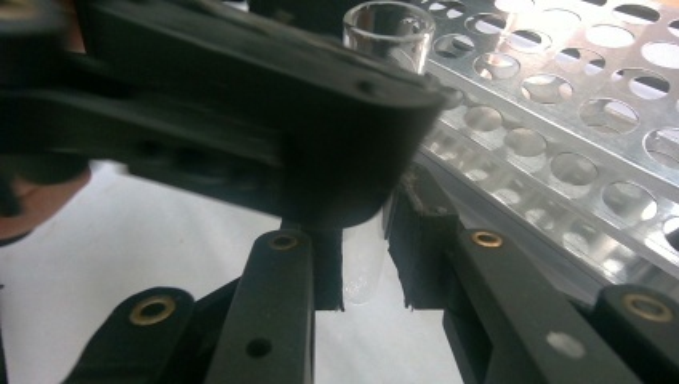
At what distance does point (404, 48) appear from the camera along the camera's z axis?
0.240 feet

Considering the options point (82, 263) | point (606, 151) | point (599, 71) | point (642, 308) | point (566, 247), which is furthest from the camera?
point (82, 263)

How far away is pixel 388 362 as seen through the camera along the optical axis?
15.4cm

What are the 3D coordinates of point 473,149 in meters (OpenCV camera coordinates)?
(0.067, -0.021, 0.173)

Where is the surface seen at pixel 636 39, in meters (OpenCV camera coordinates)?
(0.126, -0.065, 0.147)

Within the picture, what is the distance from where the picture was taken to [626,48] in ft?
0.47

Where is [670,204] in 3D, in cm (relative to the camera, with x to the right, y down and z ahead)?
(11.5, 0.4, 12.0)

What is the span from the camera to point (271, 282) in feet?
0.20

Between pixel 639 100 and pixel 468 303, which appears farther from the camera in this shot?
pixel 639 100

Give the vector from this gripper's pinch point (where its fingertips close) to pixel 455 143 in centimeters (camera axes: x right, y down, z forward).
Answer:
(5.5, -3.3, 7.8)

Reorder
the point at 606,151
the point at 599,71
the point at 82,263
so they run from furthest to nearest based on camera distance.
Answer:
the point at 82,263 → the point at 599,71 → the point at 606,151

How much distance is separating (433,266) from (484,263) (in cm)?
1.5

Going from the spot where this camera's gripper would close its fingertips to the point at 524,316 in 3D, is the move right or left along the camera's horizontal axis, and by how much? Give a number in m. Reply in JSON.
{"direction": "right", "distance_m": 0.020}

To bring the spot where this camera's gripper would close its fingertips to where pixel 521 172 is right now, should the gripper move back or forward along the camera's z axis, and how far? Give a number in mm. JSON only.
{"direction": "forward", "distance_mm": 44}

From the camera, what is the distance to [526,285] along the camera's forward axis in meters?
0.06

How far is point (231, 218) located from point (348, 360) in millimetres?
105

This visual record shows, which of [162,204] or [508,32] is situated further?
[162,204]

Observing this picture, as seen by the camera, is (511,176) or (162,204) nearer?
(511,176)

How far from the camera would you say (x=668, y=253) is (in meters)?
0.12

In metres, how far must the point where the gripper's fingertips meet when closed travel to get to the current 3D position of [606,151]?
0.09

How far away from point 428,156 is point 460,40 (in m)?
0.07

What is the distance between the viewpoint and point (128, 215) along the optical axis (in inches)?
8.58

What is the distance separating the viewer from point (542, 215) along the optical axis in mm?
166

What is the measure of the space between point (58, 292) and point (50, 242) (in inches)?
1.51

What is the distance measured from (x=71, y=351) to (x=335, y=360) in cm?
13.2

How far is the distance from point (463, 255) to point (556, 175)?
0.347 feet

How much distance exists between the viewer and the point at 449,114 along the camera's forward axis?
0.18 m
